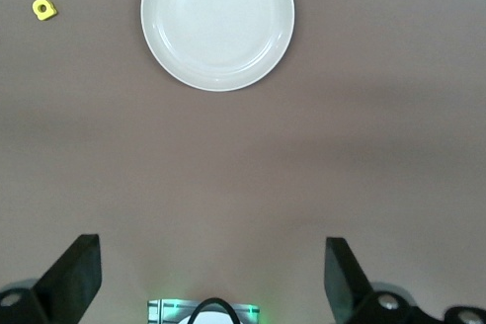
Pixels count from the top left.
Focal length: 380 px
how far from the plate located at (217, 5) are the gripper tips right now
Use inches. No need to be exact.
From the fingertips, the distance to the plate located at (217, 5) comes to 16 inches.
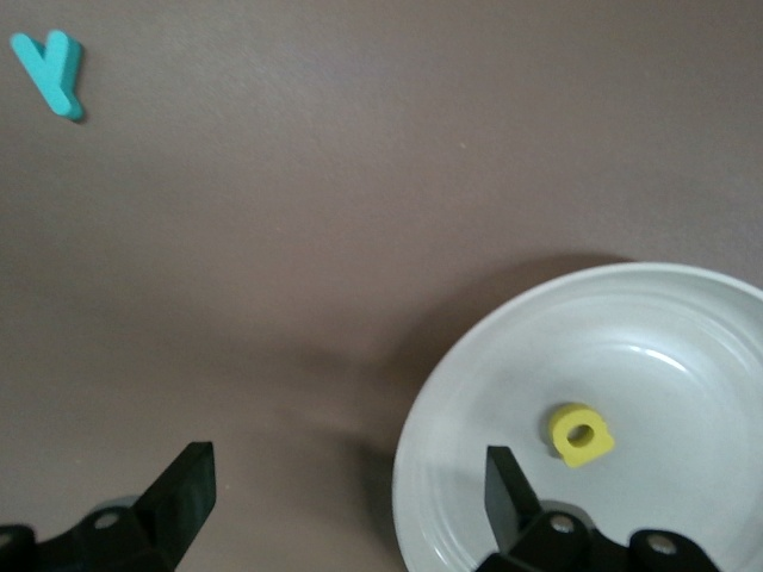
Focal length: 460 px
how far from the plate located at (656, 344) are the gripper tips right now
Use inches. No need to be exact.
From the fingertips, the distance to the plate located at (656, 344) comes to 6 inches.
